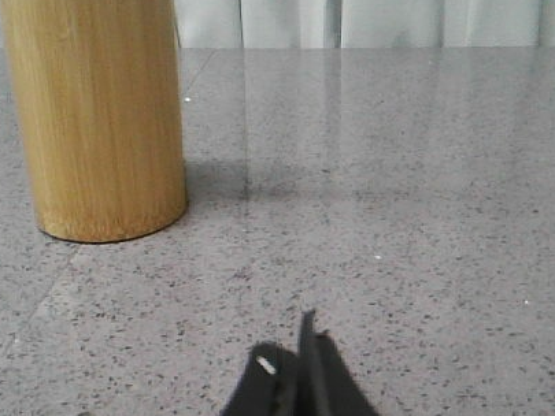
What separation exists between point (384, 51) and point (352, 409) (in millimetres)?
678

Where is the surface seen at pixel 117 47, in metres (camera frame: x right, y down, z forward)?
(-0.072, -0.072, 0.305)

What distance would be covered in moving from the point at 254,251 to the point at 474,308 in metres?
0.108

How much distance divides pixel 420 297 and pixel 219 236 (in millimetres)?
109

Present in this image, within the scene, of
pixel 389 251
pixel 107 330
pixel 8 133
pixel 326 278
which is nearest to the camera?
pixel 107 330

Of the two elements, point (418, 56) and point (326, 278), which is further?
point (418, 56)

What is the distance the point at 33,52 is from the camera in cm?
30.3

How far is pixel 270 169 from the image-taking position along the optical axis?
43.0 cm

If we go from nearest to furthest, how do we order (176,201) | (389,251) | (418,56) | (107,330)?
(107,330) → (389,251) → (176,201) → (418,56)

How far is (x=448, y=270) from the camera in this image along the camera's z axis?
0.311 metres

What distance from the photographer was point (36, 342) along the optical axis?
0.268 m

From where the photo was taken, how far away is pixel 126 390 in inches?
9.52

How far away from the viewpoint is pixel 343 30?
2.427 feet

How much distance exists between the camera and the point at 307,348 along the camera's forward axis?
10.9 centimetres

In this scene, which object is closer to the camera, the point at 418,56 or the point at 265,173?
the point at 265,173

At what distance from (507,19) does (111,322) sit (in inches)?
23.15

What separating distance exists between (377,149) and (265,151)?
0.076m

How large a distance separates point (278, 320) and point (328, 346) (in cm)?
17.0

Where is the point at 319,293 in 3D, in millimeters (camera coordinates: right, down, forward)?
(19, 38, 296)

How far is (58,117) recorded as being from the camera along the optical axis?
314 millimetres

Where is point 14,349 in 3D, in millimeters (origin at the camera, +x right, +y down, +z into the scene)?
(-102, 55, 265)

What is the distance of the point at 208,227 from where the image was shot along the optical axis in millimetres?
355
